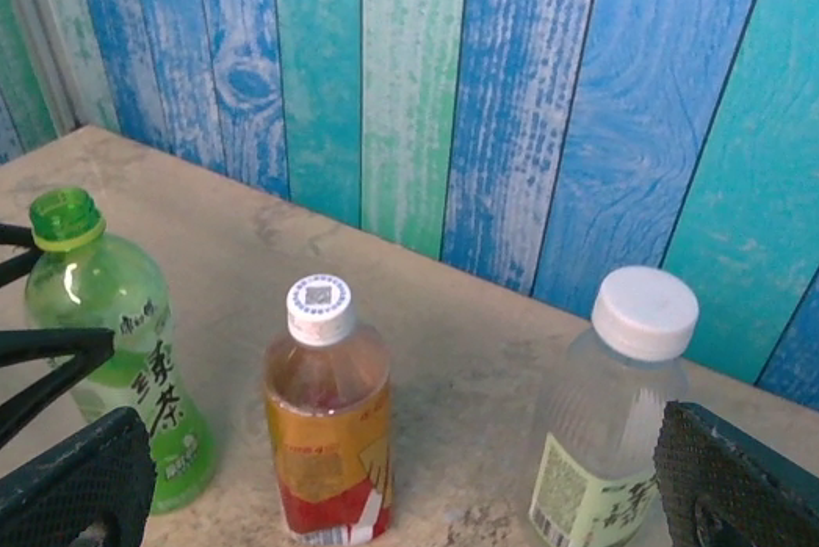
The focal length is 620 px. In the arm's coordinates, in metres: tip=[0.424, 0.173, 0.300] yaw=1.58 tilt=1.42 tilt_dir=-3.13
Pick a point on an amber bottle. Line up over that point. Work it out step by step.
Amber bottle: pixel (329, 427)
Spot straight below the gripper: below the image
Gap right in the image ~ -0.032 m
Gap up in the image ~ 0.119 m
Image right, in the arm's axes = (cos(yaw), sin(yaw)) = (cos(1.58), sin(1.58)) = (-0.009, 1.000)
Image up, in the arm's axes = (-sin(yaw), cos(yaw)) = (-1.000, -0.009)
Move = gap right * image right + gap up * image up = -0.032 * (-0.009, 1.000) + 0.119 * (-1.000, -0.009) = (-0.119, -0.033) m
New position = tip + move = (0.424, 0.173) + (-0.119, -0.033) = (0.305, 0.140) m
Distance to move = sqrt((-0.119)**2 + (-0.033)**2) = 0.123 m
Lined up before moving (within 0.02 m)? 0.123 >= 0.02, so no
